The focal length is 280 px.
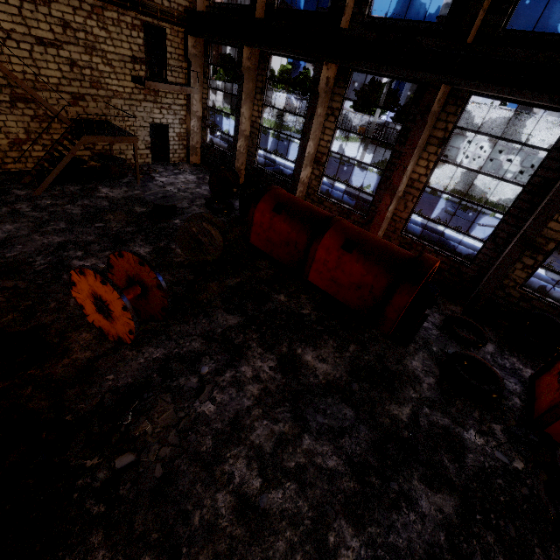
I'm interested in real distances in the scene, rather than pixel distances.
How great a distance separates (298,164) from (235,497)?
12.5 m

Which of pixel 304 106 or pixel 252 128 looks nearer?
pixel 252 128

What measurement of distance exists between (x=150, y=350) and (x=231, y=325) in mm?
2097

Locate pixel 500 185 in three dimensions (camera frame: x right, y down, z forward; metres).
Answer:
(21.55, -9.30, 27.42)

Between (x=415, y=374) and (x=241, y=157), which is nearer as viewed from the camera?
(x=415, y=374)

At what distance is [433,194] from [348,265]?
23285 mm

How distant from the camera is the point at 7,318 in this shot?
21.2 feet

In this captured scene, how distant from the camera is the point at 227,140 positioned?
2253cm

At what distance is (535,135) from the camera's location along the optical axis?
81.1ft

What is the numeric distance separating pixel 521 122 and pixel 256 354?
32688 mm

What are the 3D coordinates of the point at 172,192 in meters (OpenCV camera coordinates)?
(-4.68, -3.80, 12.22)

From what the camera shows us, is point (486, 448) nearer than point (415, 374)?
Yes

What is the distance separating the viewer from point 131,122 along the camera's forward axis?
15086 millimetres

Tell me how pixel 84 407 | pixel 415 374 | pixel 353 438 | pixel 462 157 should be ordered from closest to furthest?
pixel 84 407 < pixel 353 438 < pixel 415 374 < pixel 462 157

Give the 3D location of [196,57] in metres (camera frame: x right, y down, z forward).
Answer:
(-4.61, -12.28, 15.44)

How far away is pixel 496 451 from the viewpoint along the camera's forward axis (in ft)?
20.4

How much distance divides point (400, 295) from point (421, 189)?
5.43 m

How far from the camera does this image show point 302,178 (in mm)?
13477

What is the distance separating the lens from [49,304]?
7.00 m

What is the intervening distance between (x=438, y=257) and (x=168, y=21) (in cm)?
1712

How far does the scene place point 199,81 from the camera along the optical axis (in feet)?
53.3

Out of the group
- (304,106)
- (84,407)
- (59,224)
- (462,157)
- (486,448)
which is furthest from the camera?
(462,157)

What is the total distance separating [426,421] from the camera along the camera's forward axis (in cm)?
648
